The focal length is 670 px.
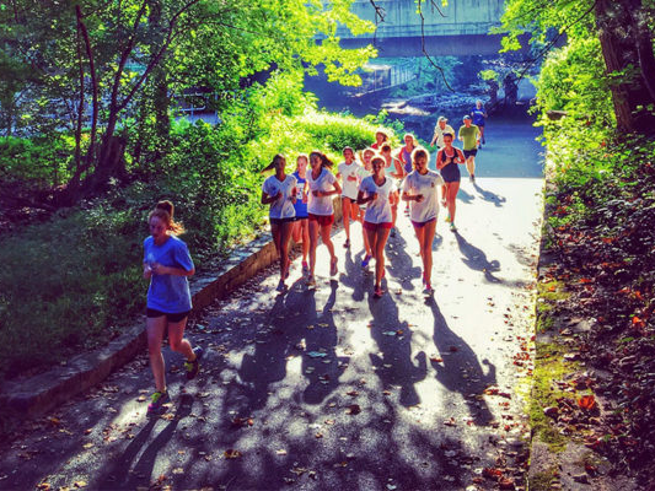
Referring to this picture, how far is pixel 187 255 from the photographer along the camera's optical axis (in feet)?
19.9

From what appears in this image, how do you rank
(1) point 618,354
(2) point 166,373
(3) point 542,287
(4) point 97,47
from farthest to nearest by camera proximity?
(4) point 97,47
(3) point 542,287
(2) point 166,373
(1) point 618,354

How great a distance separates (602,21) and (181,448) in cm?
1043

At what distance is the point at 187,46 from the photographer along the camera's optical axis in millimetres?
14716

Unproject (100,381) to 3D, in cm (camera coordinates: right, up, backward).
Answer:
(-233, -139, -680)

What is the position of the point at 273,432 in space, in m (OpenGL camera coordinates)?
(-0.46, -1.58, -5.65)

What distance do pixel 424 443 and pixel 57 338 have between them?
396cm

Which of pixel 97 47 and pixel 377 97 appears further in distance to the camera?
pixel 377 97

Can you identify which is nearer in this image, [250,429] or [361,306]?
[250,429]

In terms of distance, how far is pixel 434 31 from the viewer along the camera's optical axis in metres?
41.3

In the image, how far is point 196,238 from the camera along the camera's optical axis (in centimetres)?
1055

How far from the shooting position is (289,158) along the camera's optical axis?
56.0ft

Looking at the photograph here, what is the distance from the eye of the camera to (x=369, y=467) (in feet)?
16.5

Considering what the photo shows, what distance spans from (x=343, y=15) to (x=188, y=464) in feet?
54.8

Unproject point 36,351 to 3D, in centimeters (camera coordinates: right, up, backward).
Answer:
(-286, -105, -651)

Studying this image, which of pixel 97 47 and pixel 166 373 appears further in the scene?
pixel 97 47

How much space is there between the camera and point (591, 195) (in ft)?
35.6

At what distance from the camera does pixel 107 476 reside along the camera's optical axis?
501 centimetres

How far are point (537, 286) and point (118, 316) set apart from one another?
5195mm

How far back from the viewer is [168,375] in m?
7.05

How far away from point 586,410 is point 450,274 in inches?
219

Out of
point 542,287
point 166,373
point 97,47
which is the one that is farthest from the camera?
point 97,47

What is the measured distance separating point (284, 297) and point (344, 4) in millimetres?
12494
